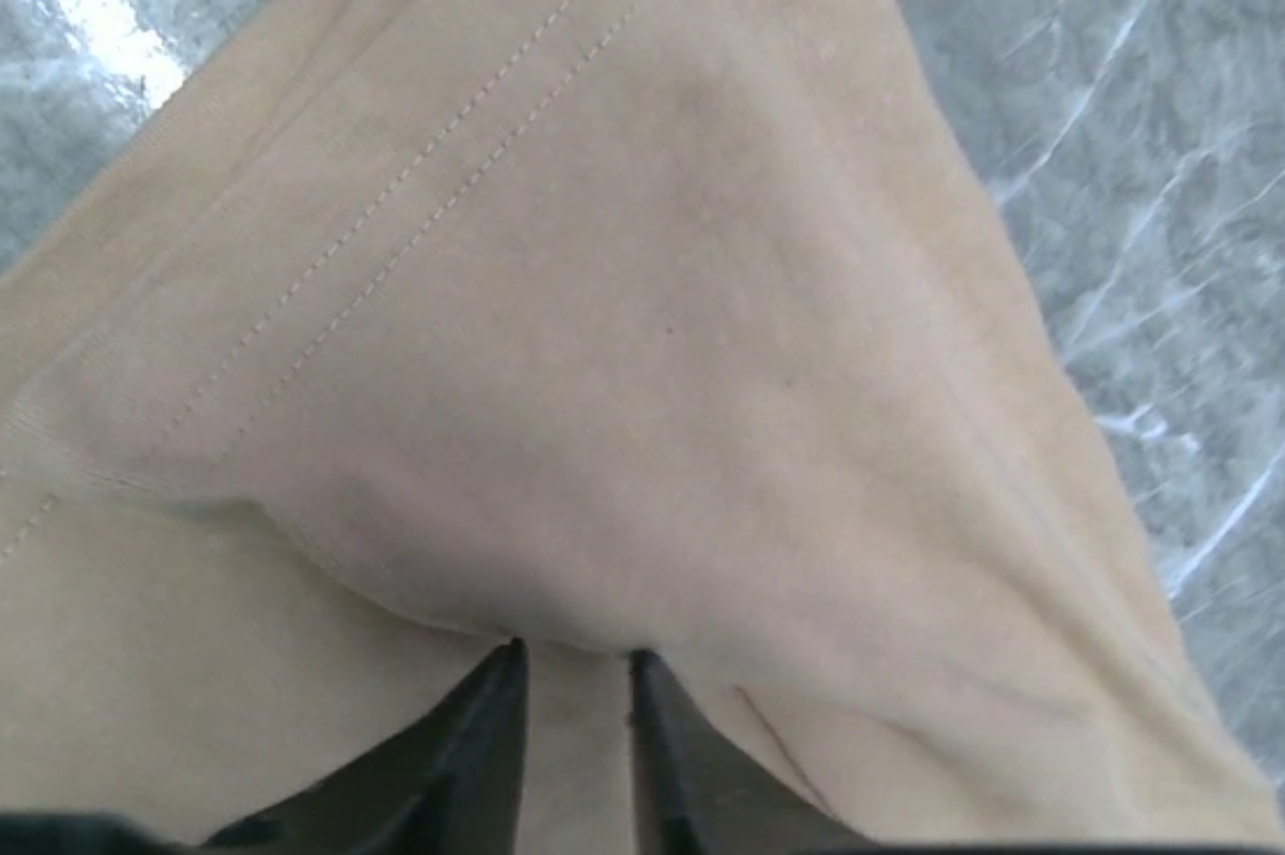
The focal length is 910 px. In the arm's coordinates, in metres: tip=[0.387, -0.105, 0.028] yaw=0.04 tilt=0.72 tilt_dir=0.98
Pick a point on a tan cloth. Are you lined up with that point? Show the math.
Tan cloth: at (602, 324)
Spot straight below the gripper: (556, 650)
Error right in the image ≈ 0.009 m
Error up in the image ≈ 0.054 m
Image right, in the arm's axes = (cos(yaw), sin(yaw)) = (cos(0.04), sin(0.04)) = (0.999, 0.040)
Image up, in the arm's axes = (-sin(yaw), cos(yaw)) = (-0.040, 0.999)
Move = error right × image right + error up × image up = 0.009 × (0.999, 0.040) + 0.054 × (-0.040, 0.999) = (0.007, 0.054) m
Target = tip + move = (0.387, -0.105) + (0.007, 0.054) = (0.394, -0.051) m
Distance to move = √(0.007² + 0.054²) = 0.054 m
Lined up (within 0.02 m)? 0.054 ≥ 0.02, so no
